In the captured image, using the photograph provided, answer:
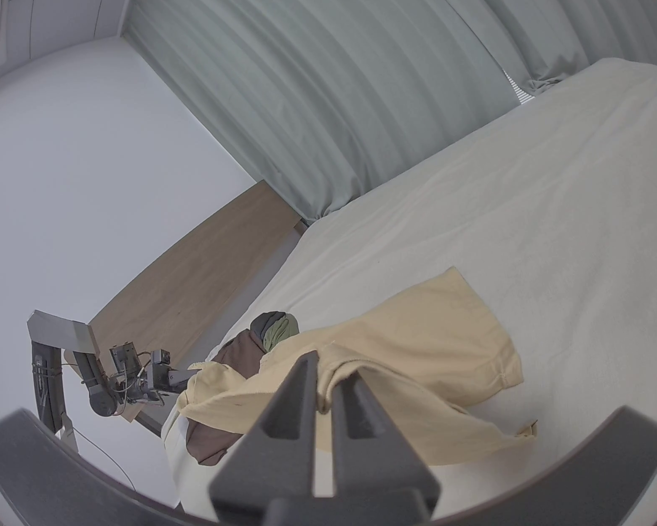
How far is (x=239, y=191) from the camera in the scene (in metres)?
1.33

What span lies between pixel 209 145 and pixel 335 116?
35.59 inches

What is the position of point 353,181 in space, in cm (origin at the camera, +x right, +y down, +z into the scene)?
(14.9, -46.5, 119.5)

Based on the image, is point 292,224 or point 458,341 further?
point 292,224

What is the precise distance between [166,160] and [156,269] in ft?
2.25

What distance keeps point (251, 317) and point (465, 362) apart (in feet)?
2.69

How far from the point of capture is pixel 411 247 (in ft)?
1.68

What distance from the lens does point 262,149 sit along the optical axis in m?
1.26

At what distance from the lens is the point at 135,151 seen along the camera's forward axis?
88.9cm

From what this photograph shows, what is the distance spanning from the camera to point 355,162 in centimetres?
114.2

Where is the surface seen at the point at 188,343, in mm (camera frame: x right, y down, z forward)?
(-616, 372, 846)

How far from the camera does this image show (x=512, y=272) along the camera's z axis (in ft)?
0.88

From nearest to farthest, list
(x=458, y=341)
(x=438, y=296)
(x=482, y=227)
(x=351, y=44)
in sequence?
(x=458, y=341) < (x=438, y=296) < (x=482, y=227) < (x=351, y=44)

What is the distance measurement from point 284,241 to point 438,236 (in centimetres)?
110.2

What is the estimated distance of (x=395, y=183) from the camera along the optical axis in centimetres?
99.7

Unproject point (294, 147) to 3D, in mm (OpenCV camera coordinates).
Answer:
(-208, -697, 1205)

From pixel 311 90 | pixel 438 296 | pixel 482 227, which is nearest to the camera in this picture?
pixel 438 296

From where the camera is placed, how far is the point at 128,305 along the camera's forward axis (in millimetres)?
720

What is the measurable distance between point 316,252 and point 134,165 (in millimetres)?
1136

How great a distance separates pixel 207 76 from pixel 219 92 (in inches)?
5.94

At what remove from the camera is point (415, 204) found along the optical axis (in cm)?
66.3

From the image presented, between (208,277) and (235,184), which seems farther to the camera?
(235,184)

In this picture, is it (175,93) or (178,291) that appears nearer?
(178,291)
